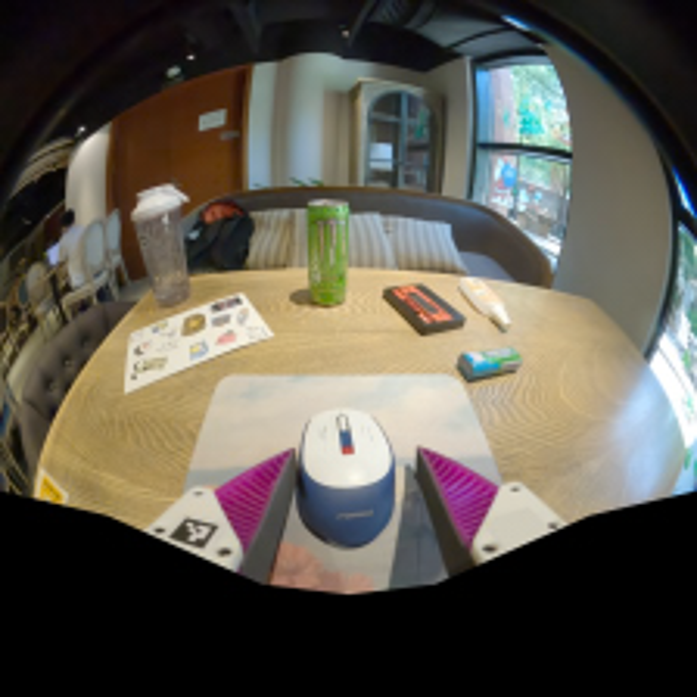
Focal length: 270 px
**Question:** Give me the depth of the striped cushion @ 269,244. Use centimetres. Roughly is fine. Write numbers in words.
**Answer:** one hundred sixteen centimetres

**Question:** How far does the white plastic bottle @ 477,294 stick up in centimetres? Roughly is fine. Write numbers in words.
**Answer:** two centimetres

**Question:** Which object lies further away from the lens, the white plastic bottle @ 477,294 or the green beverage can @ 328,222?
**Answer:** the white plastic bottle

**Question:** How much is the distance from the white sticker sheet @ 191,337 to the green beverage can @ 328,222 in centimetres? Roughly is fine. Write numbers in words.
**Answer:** twenty-five centimetres

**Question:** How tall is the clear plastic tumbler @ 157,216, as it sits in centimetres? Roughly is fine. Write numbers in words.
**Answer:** twenty centimetres

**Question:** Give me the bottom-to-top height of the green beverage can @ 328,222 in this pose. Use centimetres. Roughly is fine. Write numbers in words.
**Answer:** fifteen centimetres

